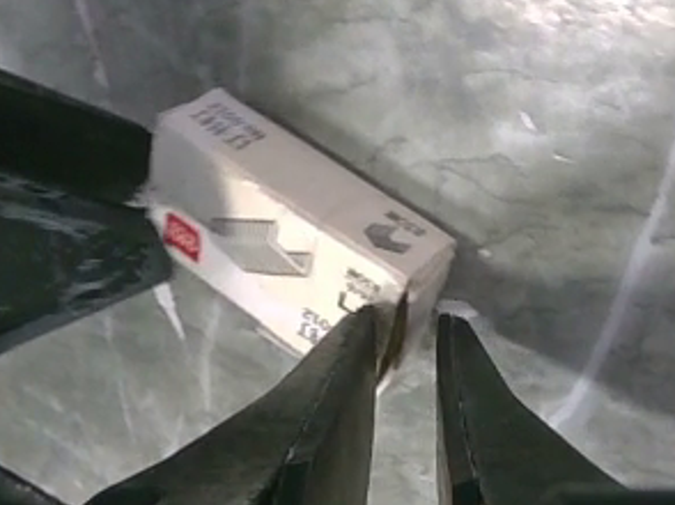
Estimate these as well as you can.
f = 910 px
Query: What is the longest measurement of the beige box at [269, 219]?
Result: It measures roughly 0.058 meters.
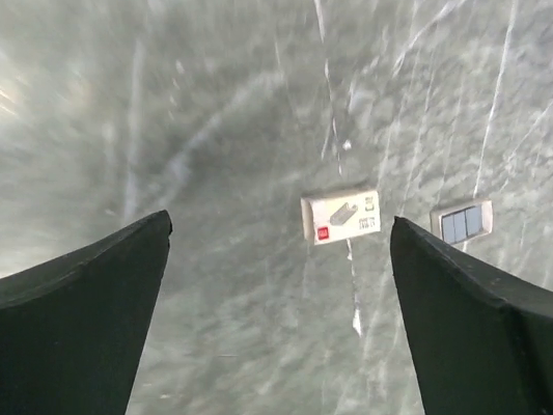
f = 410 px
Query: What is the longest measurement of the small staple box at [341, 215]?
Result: It measures roughly 0.056 meters.
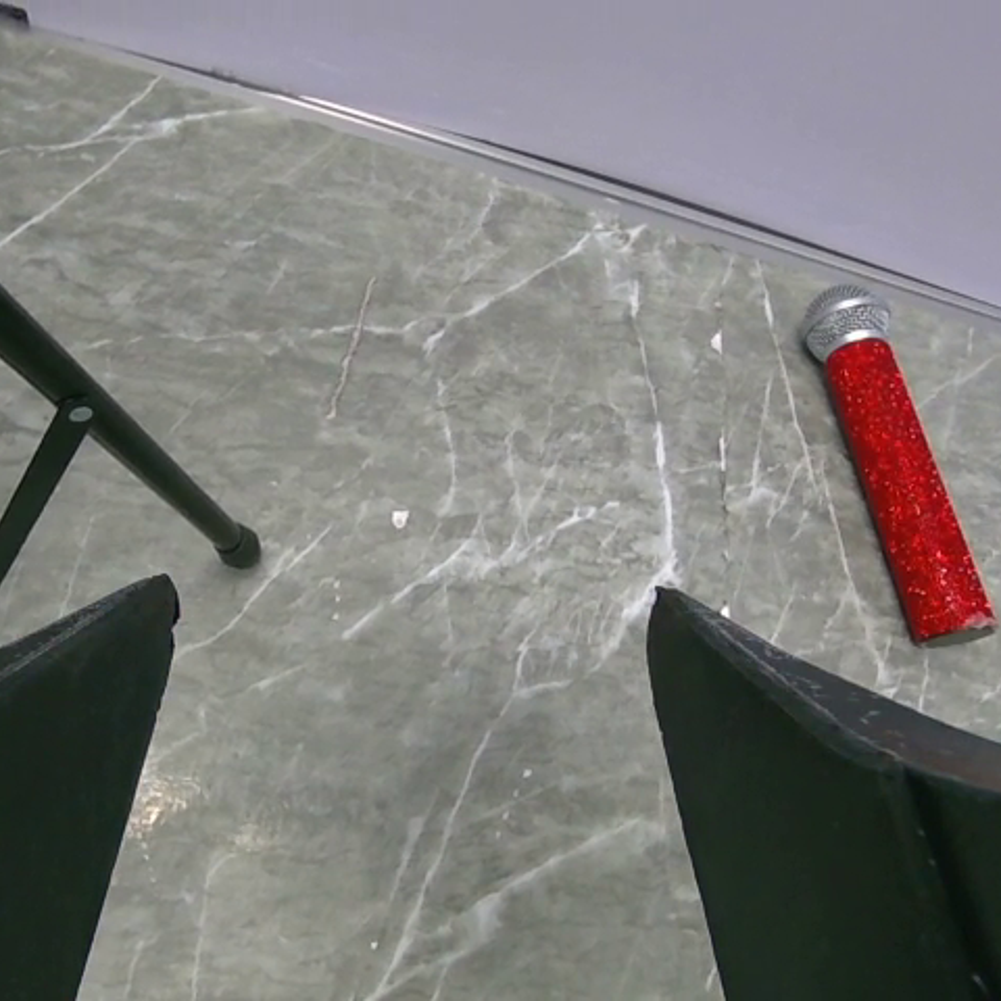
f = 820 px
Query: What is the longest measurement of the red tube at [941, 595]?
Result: It measures roughly 0.187 meters.
